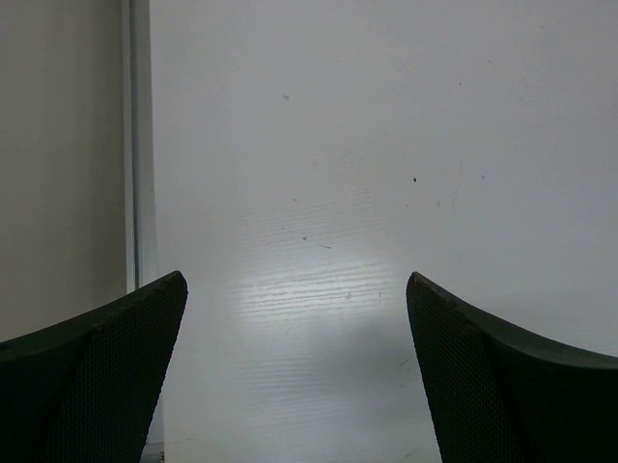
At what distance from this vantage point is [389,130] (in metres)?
0.387

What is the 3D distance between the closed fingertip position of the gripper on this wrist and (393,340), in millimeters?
227

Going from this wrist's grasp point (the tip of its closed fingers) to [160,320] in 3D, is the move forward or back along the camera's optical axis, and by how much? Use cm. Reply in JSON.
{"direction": "back", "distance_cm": 2.7}

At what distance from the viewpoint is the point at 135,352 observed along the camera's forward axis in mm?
106

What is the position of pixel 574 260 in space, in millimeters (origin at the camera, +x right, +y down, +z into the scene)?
(239, 23, 339)

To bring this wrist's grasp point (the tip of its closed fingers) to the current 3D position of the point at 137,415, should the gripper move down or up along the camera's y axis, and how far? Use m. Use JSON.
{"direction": "down", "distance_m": 0.035}

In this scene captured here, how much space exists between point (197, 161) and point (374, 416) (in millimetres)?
307

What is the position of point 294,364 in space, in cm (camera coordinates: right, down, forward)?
(-1.3, 12.0, 35.2)

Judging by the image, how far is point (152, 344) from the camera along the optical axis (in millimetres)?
116

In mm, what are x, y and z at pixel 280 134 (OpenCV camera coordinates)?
(-30, -106, 401)

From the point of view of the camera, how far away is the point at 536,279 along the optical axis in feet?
1.115

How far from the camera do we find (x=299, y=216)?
38.0 cm

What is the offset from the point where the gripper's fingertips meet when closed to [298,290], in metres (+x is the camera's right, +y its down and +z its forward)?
(-0.004, 0.037, 0.216)

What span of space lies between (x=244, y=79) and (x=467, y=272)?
12.20 inches

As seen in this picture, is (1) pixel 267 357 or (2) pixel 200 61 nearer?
(1) pixel 267 357

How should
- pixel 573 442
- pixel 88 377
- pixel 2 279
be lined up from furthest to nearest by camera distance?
pixel 2 279
pixel 88 377
pixel 573 442

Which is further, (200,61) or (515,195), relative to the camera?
(200,61)

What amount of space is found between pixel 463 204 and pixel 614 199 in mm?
134

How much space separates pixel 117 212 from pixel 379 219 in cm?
28.9

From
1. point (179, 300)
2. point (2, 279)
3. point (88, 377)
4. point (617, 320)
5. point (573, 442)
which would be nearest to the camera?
point (573, 442)

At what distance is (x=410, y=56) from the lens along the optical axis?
40.1cm

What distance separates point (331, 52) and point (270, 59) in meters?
0.068

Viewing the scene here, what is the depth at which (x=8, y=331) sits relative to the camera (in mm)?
400

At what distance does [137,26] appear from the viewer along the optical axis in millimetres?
461

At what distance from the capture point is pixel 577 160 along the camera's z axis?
35.6cm

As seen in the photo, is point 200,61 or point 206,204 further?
point 200,61

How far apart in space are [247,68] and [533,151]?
0.310 metres
